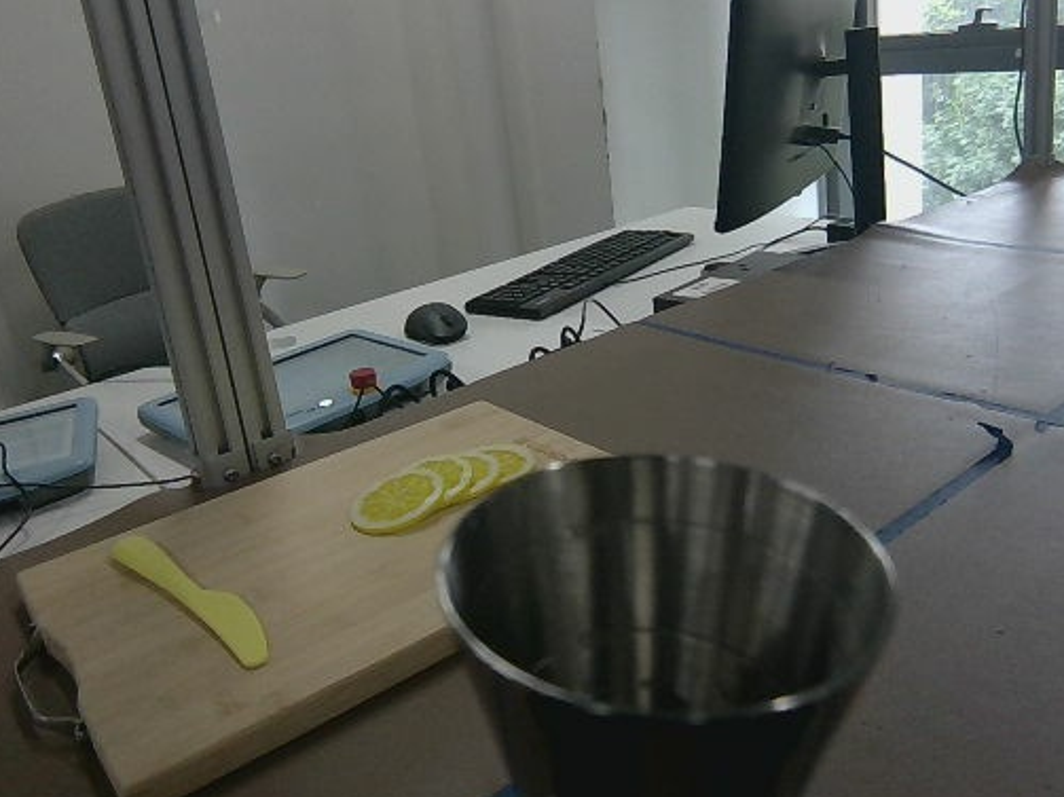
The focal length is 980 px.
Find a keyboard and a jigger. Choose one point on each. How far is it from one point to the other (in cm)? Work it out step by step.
Keyboard: at (544, 292), depth ≈ 141.4 cm
Jigger: at (671, 620), depth ≈ 16.1 cm
Gap across the image ≈ 12.3 cm
Depth gap = 141.4 - 16.1 = 125.3 cm
Distance = √(gap across the image² + depth gap²) = √(12.3² + 125.3²) = 125.9 cm
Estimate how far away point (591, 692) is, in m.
0.16
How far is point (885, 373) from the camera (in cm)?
75.9
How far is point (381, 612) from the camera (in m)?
0.49
